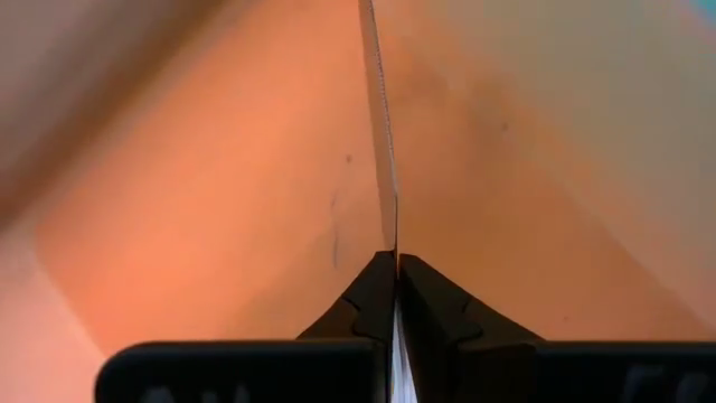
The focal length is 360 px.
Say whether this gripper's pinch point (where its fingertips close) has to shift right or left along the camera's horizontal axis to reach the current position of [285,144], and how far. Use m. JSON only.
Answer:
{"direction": "left", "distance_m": 0.036}

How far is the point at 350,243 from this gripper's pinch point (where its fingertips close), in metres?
0.02

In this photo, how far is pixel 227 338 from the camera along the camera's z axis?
0.12 metres

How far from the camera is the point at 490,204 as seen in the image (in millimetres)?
114

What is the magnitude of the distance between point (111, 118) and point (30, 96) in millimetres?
23

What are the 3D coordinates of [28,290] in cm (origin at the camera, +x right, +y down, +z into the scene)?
(-12.3, 3.2, 13.2)

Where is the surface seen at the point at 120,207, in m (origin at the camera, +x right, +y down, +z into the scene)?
(-0.089, 0.001, 0.132)

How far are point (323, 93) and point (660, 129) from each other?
0.11 meters

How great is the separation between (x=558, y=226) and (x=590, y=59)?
5.4 centimetres

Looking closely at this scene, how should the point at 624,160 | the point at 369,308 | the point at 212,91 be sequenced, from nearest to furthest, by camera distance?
the point at 369,308 < the point at 624,160 < the point at 212,91

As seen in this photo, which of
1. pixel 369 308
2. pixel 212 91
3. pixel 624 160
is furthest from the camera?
pixel 212 91

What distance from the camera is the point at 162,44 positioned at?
0.13m

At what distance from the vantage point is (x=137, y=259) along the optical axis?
0.13 metres

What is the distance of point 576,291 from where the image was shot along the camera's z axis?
108mm

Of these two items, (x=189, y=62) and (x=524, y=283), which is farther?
(x=189, y=62)

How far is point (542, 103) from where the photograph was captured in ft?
0.37

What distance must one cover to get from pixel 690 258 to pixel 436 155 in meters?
0.08

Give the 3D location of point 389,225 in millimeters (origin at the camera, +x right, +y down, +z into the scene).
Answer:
(9, 7, 118)

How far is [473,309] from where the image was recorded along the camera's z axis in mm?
69

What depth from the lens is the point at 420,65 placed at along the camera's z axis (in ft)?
0.39

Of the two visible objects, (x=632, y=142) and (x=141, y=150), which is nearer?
(x=632, y=142)

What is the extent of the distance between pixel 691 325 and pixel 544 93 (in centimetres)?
8.0

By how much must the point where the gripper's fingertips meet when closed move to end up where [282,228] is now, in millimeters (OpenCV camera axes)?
(-37, -11, 14)

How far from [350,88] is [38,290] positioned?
0.447 feet

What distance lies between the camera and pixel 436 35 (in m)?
0.12

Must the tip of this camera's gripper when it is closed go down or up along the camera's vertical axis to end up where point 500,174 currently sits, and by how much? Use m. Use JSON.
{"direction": "up", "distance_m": 0.029}
